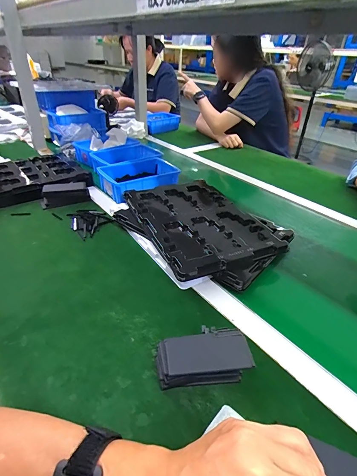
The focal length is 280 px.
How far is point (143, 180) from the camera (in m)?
0.76
